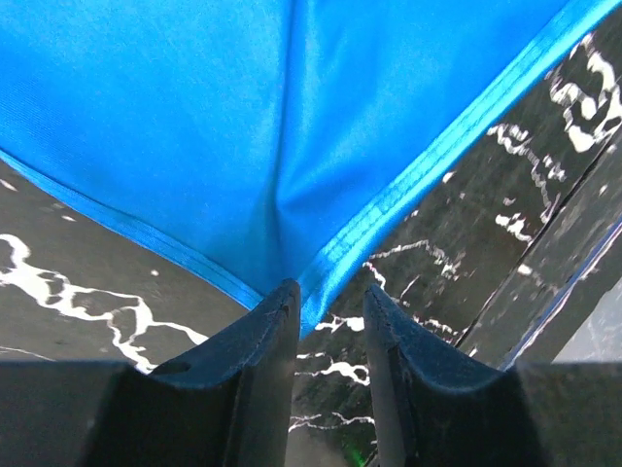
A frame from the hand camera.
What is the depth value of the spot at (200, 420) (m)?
0.05
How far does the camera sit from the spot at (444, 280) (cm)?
26
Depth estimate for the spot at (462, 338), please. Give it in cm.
29
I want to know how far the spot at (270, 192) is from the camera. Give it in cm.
18
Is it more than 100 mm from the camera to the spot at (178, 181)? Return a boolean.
true
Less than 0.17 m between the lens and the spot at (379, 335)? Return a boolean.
true
